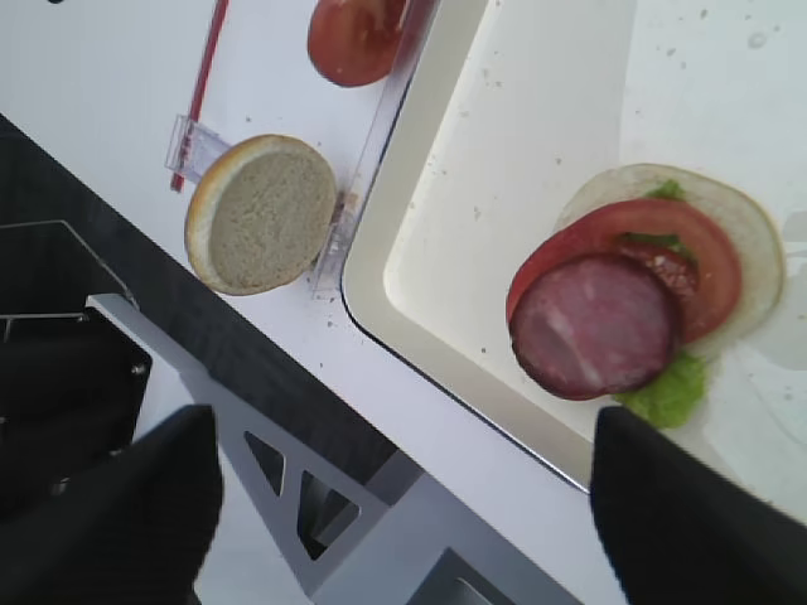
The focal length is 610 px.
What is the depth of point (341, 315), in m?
0.355
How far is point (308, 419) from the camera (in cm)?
135.1
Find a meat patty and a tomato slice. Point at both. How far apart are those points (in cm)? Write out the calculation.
Meat patty: pixel (593, 325), depth: about 22.6 cm
Tomato slice: pixel (687, 259), depth: about 22.3 cm
Gap across the image: about 4.1 cm
Depth gap = 22.6 - 22.3 = 0.3 cm
Distance = sqrt(gap across the image^2 + depth gap^2) = sqrt(4.1^2 + 0.3^2) = 4.1 cm
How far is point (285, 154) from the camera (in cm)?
29.5
